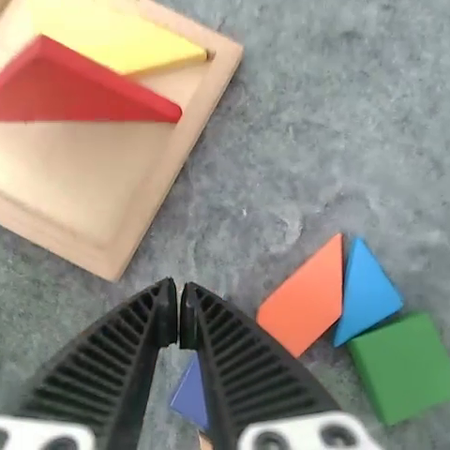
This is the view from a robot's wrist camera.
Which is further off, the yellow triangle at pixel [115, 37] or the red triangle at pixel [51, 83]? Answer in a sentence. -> In terms of distance to the camera, between the yellow triangle at pixel [115, 37] and the red triangle at pixel [51, 83] the larger belongs to the yellow triangle.
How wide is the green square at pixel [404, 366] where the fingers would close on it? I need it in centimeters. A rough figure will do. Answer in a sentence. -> The width of the green square at pixel [404, 366] is 4 centimeters.
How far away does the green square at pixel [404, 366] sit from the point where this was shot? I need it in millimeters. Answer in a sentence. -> The estimated depth of the green square at pixel [404, 366] from the camera is 171 millimeters.
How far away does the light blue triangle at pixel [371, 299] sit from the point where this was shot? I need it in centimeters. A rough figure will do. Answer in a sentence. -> The light blue triangle at pixel [371, 299] sits 18 centimeters from the camera.
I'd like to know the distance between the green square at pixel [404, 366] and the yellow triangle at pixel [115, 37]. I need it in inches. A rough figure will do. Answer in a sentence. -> A string stretched from the green square at pixel [404, 366] to the yellow triangle at pixel [115, 37] would measure 7 inches.
